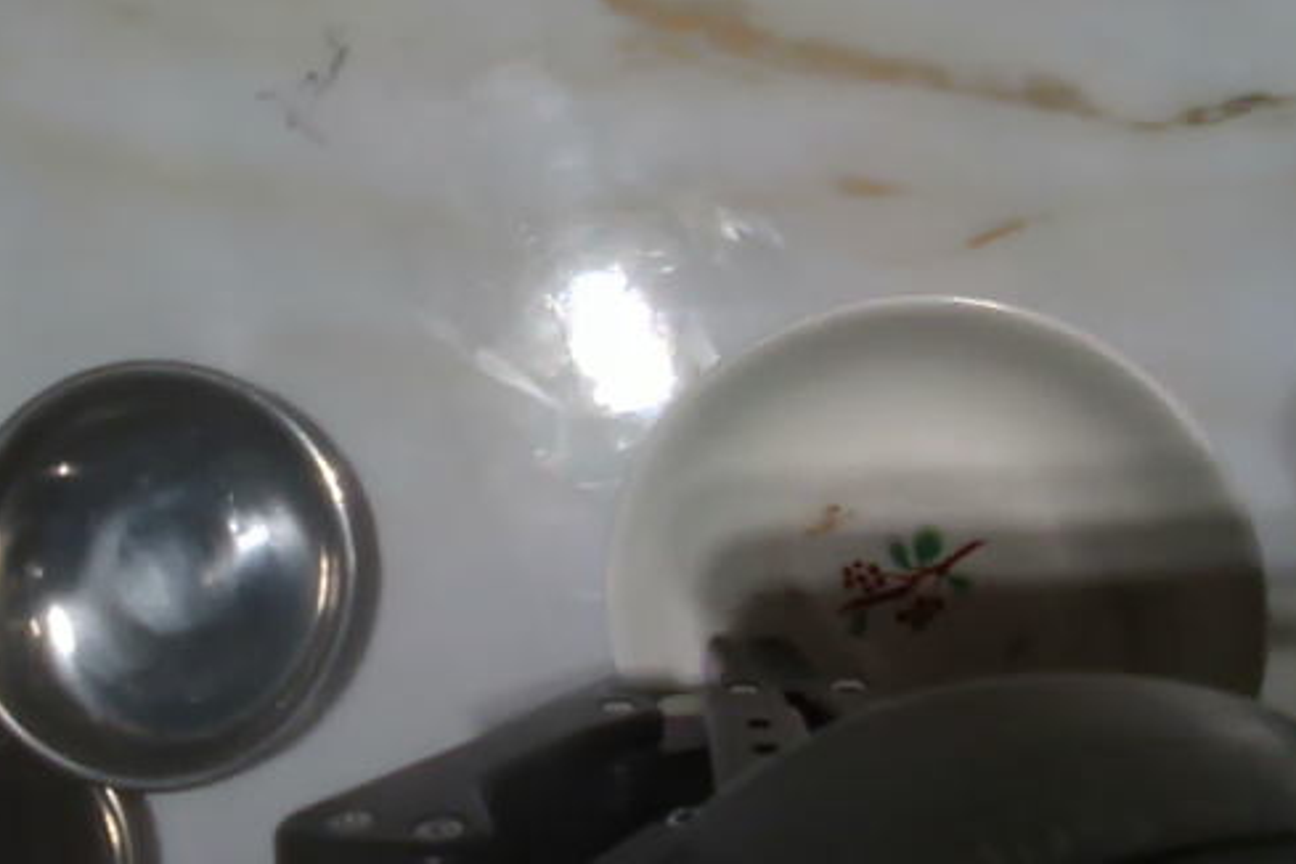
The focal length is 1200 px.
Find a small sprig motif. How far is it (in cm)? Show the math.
Location: (905, 587)
Edge pixels: (844, 586), (965, 575)
Size in pixels = sqrt((965 - 844)^2 + (586 - 575)^2) = 121 px
True size: about 2.1 cm
Distance from the camera = focal length * true size / size in pixels = 1200 * 2.1 / 121 = 20.8 cm
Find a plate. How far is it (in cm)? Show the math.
Location: (928, 496)
Edge pixels: (621, 495), (1231, 495)
Size in pixels = 1231 - 621 = 610 px
True size: about 9.7 cm
Distance from the camera = focal length * true size / size in pixels = 1200 * 9.7 / 610 = 19.1 cm
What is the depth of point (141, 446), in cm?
23.0
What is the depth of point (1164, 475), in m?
0.197
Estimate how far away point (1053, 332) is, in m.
0.192
